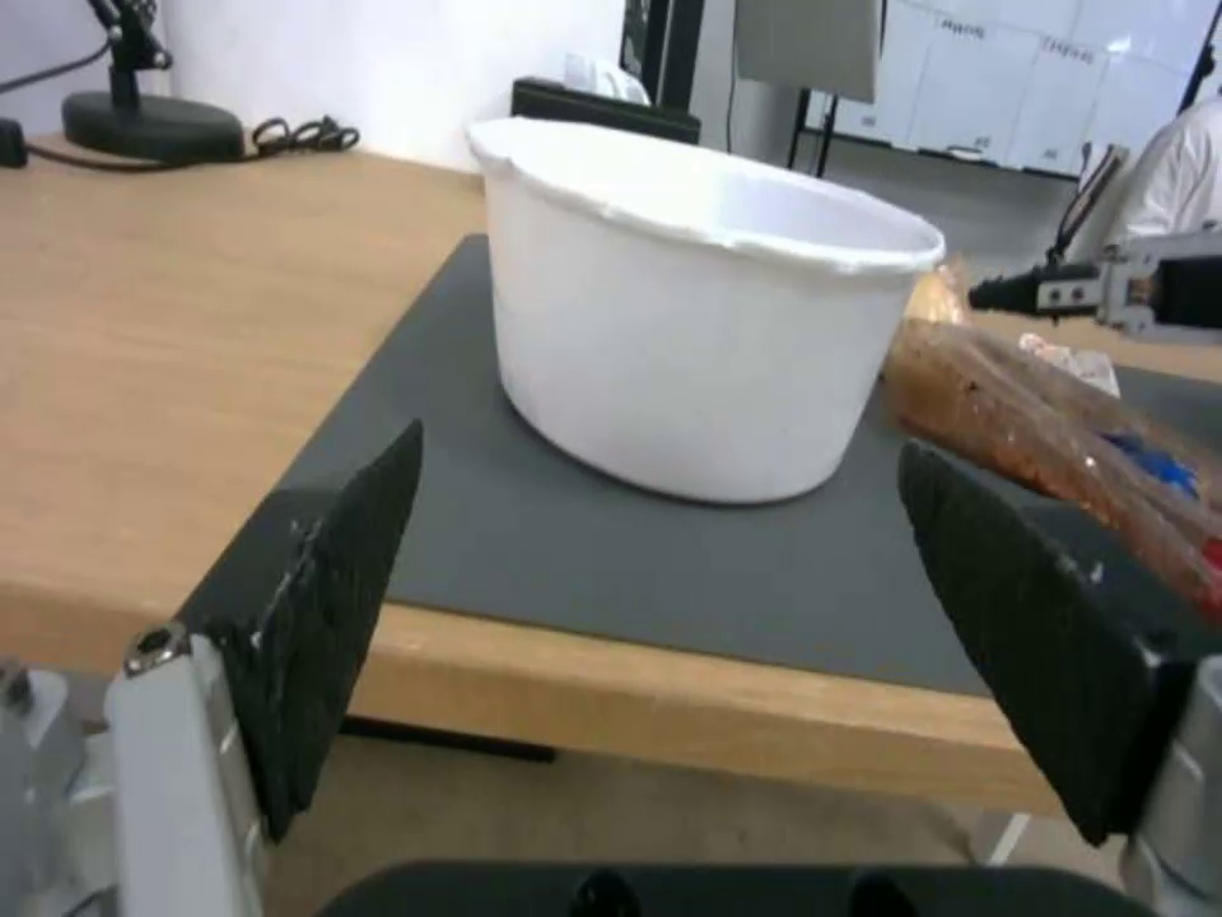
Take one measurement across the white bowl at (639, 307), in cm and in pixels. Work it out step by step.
Real size ~ 17.3 cm
Edges: (491, 267), (876, 372)
Apparent size = sqrt((876 - 491)**2 + (372 - 267)**2) = 399 px
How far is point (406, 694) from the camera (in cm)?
21.0
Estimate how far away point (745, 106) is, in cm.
264.2
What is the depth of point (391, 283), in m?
0.426
